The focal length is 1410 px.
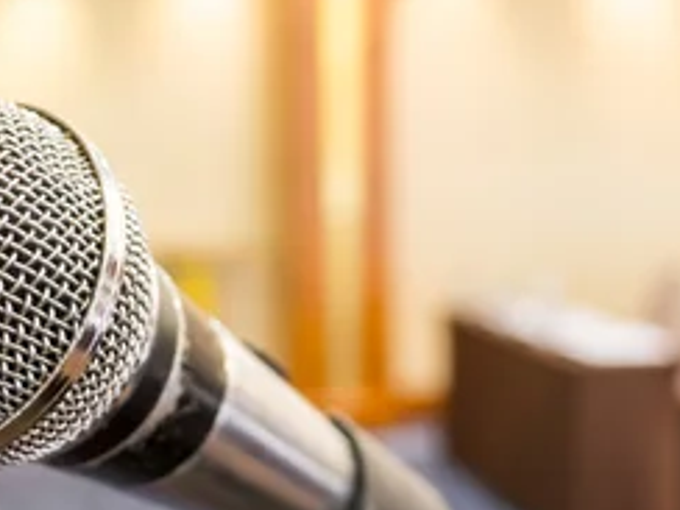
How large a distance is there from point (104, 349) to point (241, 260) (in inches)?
268

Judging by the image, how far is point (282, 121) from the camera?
7292 mm

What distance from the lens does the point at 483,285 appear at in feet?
24.4

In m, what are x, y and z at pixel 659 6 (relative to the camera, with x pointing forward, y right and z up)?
(7.55, 1.61, 1.25)

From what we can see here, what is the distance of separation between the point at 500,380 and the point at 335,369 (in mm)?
1946

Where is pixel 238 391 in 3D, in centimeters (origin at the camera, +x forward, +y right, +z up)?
(54, -4, -5)

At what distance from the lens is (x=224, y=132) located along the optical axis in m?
7.28

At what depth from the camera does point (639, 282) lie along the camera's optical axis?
761 cm

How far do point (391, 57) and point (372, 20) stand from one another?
0.33m

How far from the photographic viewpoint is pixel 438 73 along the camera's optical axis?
738 cm

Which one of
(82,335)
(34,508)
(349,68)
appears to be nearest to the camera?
(82,335)

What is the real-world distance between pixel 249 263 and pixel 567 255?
1659 millimetres

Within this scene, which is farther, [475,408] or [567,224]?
[567,224]

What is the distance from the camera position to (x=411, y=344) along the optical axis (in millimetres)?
7417

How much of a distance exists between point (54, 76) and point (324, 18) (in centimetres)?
138

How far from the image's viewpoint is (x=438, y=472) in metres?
5.93

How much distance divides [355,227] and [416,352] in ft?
2.63

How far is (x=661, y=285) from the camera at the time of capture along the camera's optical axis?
20.9ft

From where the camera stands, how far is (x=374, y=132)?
7.09 meters

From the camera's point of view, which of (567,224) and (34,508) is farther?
(567,224)

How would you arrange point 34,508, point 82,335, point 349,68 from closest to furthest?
1. point 82,335
2. point 34,508
3. point 349,68

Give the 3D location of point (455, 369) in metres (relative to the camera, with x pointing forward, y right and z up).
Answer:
(5.87, 0.47, -0.47)

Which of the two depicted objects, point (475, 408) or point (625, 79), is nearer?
point (475, 408)
